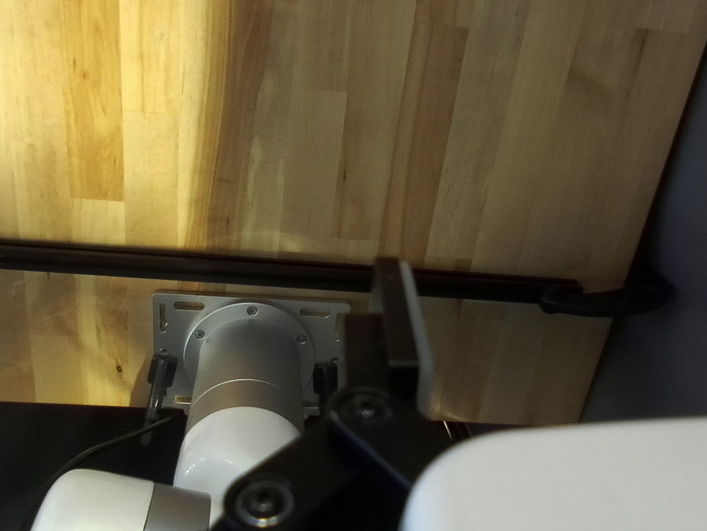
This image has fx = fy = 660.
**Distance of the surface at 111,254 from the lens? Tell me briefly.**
That's 57.1 centimetres.

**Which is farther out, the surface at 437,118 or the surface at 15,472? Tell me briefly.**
The surface at 15,472 sits farther back.

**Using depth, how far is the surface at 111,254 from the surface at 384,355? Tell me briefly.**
Around 51.1 centimetres.

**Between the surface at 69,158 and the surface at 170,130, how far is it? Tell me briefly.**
That's roughly 8.9 centimetres.

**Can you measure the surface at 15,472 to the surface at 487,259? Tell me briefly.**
Just about 71.6 centimetres.

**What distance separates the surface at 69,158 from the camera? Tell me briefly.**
It's roughly 54.6 centimetres from the lens.

